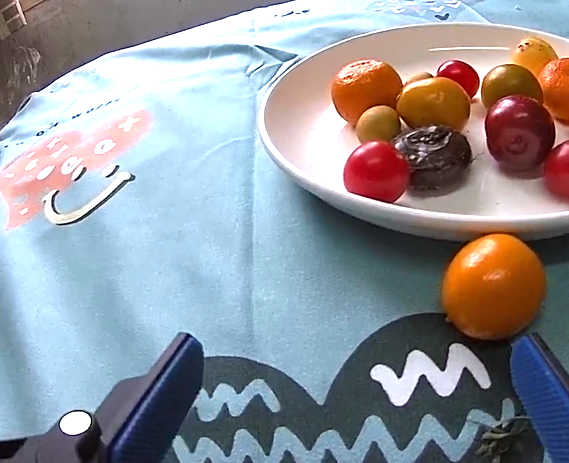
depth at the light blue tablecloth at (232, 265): 21.0 cm
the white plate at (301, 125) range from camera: 26.5 cm
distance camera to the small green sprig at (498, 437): 11.8 cm
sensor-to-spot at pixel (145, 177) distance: 27.9 cm
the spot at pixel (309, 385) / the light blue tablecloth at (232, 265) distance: 7.7 cm
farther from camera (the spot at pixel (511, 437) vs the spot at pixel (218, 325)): the spot at pixel (218, 325)
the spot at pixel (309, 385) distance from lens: 15.5 cm
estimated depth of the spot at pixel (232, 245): 22.0 cm
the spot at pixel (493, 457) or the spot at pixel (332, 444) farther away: the spot at pixel (332, 444)
